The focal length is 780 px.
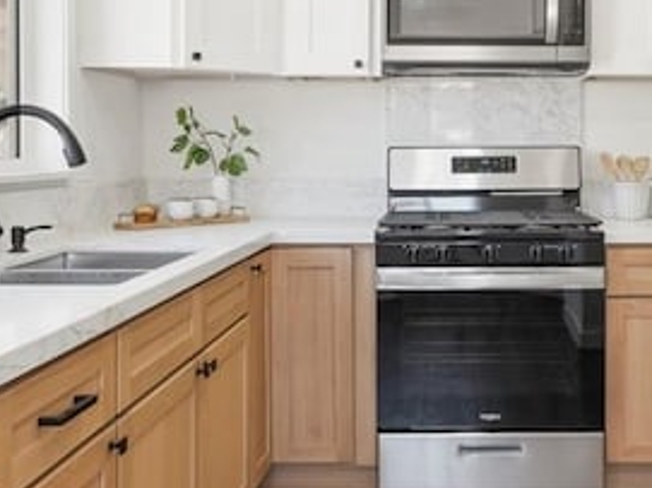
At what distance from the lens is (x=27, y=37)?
279 cm

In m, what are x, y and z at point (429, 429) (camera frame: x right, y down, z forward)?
(0.36, 0.63, 2.72)

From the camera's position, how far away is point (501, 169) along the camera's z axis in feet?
10.1

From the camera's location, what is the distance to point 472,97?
3139 millimetres

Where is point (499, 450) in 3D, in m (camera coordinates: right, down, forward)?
(0.60, 0.70, 2.69)

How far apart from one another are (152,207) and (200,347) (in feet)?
3.53

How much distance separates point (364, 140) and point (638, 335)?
1354 mm

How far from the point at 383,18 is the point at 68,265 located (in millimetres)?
1329

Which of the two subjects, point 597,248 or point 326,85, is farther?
point 326,85

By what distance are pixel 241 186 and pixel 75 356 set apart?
1.94m

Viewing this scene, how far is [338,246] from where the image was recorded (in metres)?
2.75

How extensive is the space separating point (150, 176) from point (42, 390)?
2.13 meters

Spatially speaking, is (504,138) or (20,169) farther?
(504,138)

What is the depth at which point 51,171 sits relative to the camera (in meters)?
2.77

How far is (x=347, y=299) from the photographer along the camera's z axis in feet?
9.06

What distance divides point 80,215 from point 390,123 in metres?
1.21

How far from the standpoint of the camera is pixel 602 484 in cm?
267

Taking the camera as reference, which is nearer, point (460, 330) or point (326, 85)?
point (460, 330)

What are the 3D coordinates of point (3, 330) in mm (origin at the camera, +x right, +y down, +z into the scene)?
(-495, 129, 1365)

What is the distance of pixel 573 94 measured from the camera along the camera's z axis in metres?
3.09

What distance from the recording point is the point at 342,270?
2755 mm
